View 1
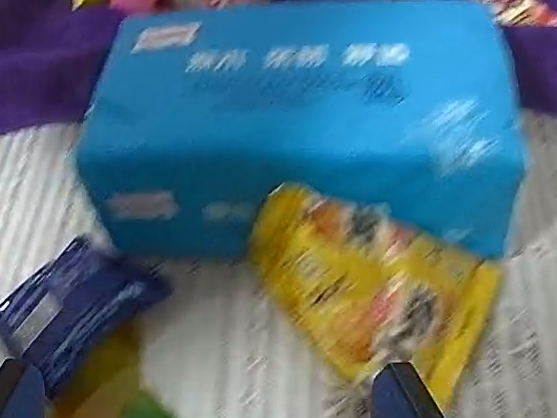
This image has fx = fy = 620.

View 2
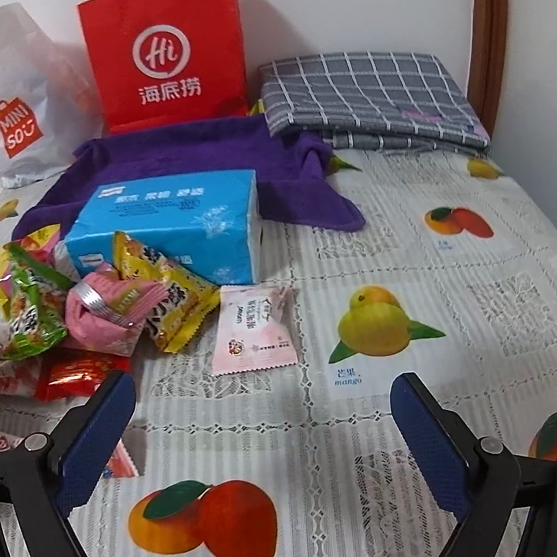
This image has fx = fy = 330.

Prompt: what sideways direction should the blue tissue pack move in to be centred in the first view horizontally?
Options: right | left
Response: left

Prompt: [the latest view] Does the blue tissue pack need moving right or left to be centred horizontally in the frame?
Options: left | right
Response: right

